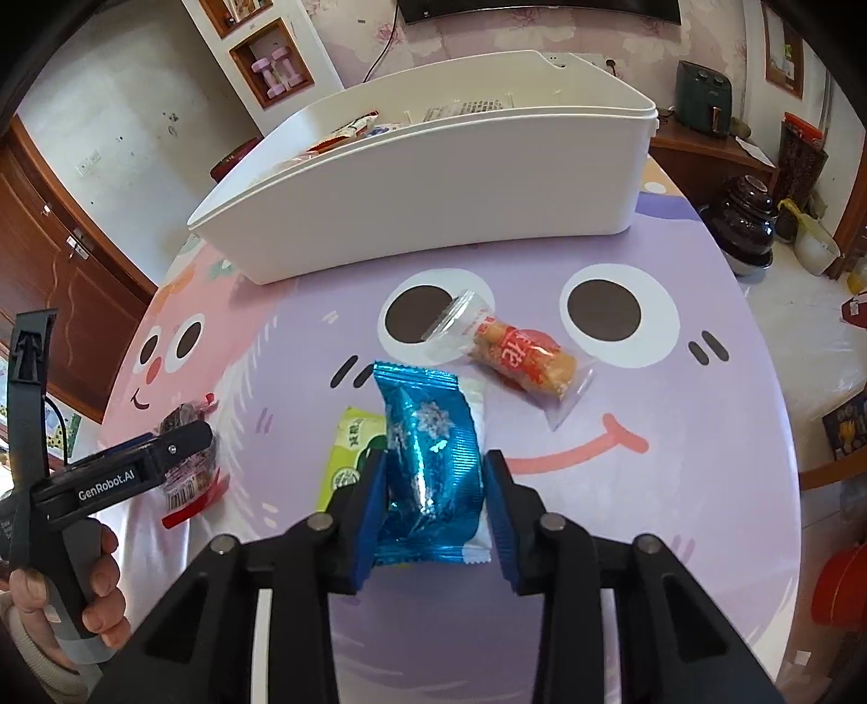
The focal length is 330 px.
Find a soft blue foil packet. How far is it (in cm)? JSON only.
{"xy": [434, 463], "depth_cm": 10.9}
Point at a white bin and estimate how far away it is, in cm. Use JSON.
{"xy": [549, 164], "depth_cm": 13.3}
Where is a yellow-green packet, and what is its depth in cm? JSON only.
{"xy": [359, 429], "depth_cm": 14.1}
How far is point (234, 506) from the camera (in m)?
0.159
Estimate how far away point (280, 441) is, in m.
0.171
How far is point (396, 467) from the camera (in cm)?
11.2
